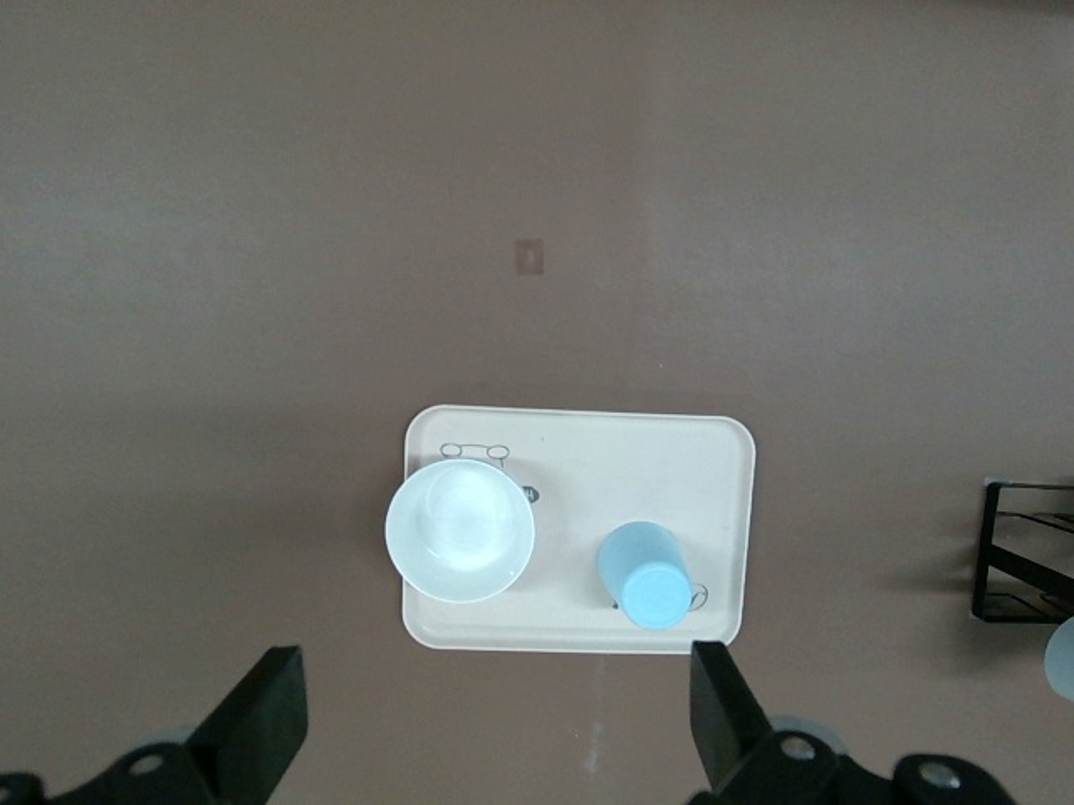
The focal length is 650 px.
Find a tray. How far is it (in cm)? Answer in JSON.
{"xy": [594, 470], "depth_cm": 57.5}
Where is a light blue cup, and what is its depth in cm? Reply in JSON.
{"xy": [640, 557], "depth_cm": 51.6}
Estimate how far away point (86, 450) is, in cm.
55.9
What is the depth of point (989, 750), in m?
0.624
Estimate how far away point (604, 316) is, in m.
0.561
